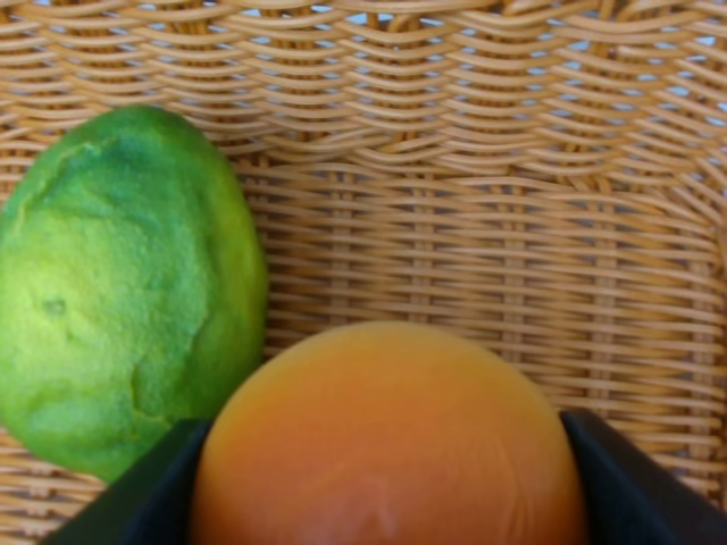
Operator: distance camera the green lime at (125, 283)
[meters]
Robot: 0.137 m
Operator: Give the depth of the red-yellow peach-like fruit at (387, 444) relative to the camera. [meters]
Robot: 0.089 m
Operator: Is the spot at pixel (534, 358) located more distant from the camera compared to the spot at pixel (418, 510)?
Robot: Yes
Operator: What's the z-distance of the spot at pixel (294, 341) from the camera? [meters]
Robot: 0.194 m
